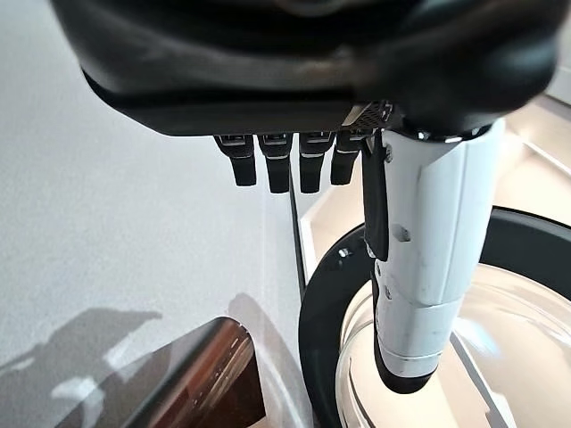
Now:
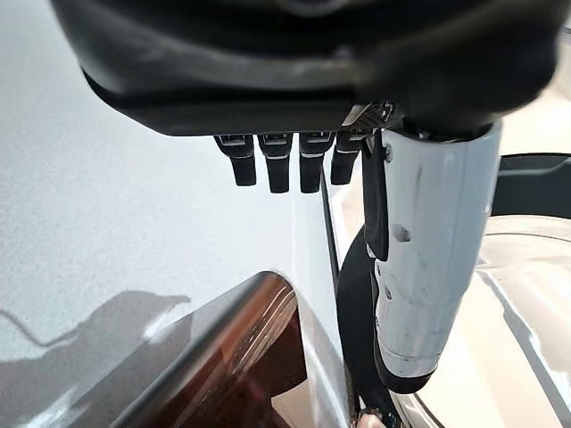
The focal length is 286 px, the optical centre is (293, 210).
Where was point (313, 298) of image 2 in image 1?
[280, 322]
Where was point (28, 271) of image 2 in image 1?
out of view
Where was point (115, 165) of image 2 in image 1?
[76, 188]
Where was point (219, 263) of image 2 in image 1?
[184, 290]
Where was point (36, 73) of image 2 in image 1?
out of view
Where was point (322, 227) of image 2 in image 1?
[292, 248]
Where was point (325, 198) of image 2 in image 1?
[294, 219]
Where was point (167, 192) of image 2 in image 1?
[131, 216]
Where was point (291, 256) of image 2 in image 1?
[259, 279]
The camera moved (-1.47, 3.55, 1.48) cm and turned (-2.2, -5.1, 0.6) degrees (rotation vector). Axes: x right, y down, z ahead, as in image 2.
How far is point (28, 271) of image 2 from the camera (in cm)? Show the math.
Match in image 1: out of view, so can't triangulate
Estimated depth: about 46.2 cm
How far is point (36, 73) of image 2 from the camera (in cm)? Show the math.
Match in image 1: out of view, so can't triangulate
Estimated depth: about 70.7 cm
